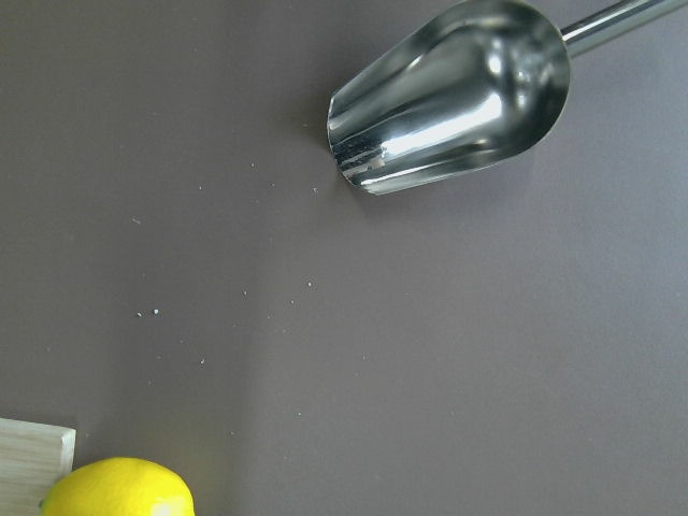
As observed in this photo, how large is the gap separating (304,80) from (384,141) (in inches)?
2.73

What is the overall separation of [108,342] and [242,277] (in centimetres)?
10.0

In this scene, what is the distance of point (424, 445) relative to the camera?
34.5cm

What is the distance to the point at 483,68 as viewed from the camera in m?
0.313

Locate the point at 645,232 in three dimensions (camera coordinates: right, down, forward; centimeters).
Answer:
(20.9, -1.7, 34.6)

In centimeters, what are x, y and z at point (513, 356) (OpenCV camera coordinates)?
(11.7, 6.9, 34.5)

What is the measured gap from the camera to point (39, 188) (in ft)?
1.079

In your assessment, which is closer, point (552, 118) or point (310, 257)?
point (552, 118)

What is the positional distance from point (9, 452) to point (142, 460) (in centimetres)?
8.8

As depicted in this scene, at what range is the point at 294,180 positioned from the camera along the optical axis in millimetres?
336

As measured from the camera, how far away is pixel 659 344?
1.145 ft

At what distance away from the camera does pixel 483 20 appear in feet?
0.996

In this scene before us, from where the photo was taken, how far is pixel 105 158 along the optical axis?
330mm

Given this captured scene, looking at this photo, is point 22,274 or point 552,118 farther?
point 22,274

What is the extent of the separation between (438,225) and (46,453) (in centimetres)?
29.7

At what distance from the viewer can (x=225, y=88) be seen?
0.332 meters

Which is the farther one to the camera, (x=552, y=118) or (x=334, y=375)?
(x=334, y=375)

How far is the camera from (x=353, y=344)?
0.340m

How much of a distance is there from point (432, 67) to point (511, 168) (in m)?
0.088

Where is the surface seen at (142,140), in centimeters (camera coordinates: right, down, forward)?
(-13.5, -7.7, 33.1)

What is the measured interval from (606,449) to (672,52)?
282 mm
